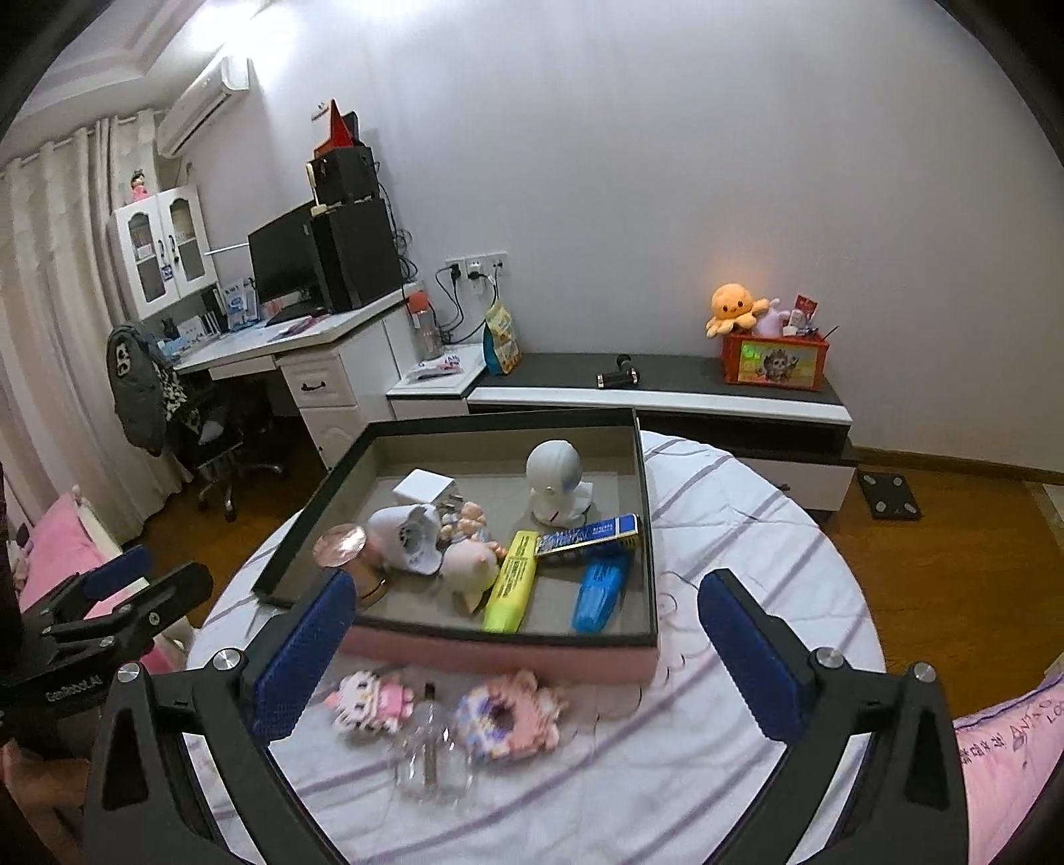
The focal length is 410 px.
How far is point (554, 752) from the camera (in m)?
0.189
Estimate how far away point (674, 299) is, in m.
1.228
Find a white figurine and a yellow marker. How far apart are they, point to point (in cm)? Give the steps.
White figurine: pixel (556, 480), depth ≈ 30.2 cm
Yellow marker: pixel (513, 579), depth ≈ 28.0 cm
Gap across the image ≈ 7.6 cm
Depth gap = 30.2 - 28.0 = 2.2 cm
Distance = √(gap across the image² + depth gap²) = √(7.6² + 2.2²) = 7.9 cm
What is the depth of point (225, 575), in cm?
129.7
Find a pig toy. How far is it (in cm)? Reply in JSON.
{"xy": [469, 566], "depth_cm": 26.8}
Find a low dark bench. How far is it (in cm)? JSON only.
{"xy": [665, 383], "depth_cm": 115.9}
